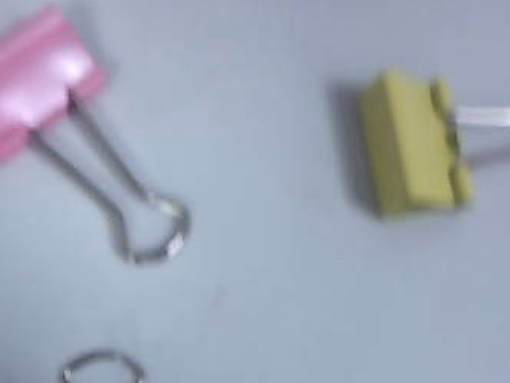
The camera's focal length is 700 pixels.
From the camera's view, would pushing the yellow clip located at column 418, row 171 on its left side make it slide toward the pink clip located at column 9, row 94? no
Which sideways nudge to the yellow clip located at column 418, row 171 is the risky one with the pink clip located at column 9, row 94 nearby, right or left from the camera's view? left
